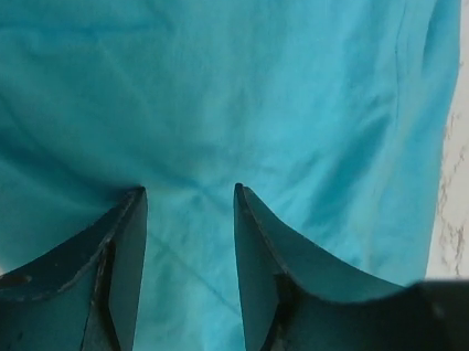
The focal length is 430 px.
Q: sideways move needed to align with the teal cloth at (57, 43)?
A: Left 3.6 cm
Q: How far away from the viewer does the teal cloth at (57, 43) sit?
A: Around 11.9 cm
